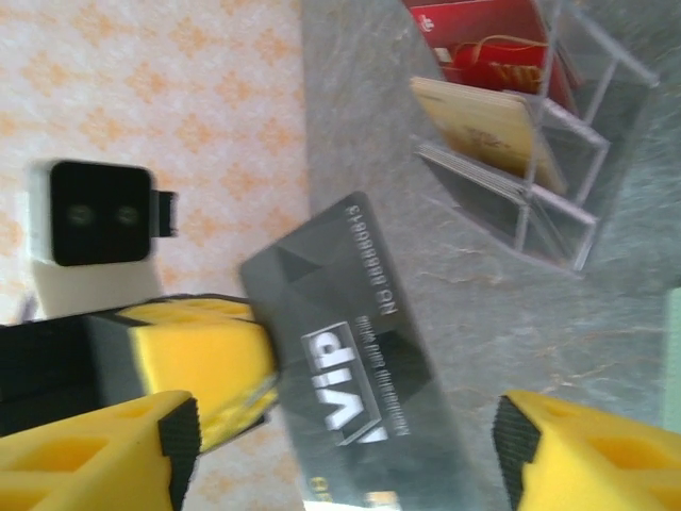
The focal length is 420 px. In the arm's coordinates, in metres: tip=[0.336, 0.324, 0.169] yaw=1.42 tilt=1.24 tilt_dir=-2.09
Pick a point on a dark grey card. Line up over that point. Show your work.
Dark grey card: pixel (377, 442)
Where the gripper would land: (408, 397)
Offset right in the picture ≈ -0.008 m
Offset up in the picture ≈ -0.015 m
Picture right, in the arm's axes = (cos(yaw), sin(yaw)) = (cos(1.42), sin(1.42)) = (0.150, 0.989)
Picture up, in the arm's axes = (-sin(yaw), cos(yaw)) = (-0.989, 0.150)
Move = offset right × picture right + offset up × picture up = -0.008 × (0.150, 0.989) + (-0.015) × (-0.989, 0.150) = (0.014, -0.010) m
Target = tip + move = (0.336, 0.324) + (0.014, -0.010) = (0.350, 0.314) m
Distance to move = √(0.014² + (-0.010)²) = 0.017 m
Already lined up (within 0.02 m)? 0.017 < 0.02, so yes
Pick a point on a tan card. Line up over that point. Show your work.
Tan card: pixel (485, 125)
Where the gripper would land: (408, 397)
Offset right in the picture ≈ -0.080 m (measured parallel to the ground, though from here the point appears right of the landing spot)
Offset up in the picture ≈ 0.083 m
Picture right, in the arm's axes = (cos(yaw), sin(yaw)) = (cos(1.42), sin(1.42)) = (0.150, 0.989)
Picture up, in the arm's axes = (-sin(yaw), cos(yaw)) = (-0.989, 0.150)
Move = offset right × picture right + offset up × picture up = -0.080 × (0.150, 0.989) + 0.083 × (-0.989, 0.150) = (-0.094, -0.067) m
Target = tip + move = (0.336, 0.324) + (-0.094, -0.067) = (0.242, 0.257) m
Distance to move = √((-0.094)² + (-0.067)²) = 0.115 m
Already lined up (within 0.02 m)? 0.115 ≥ 0.02, so no
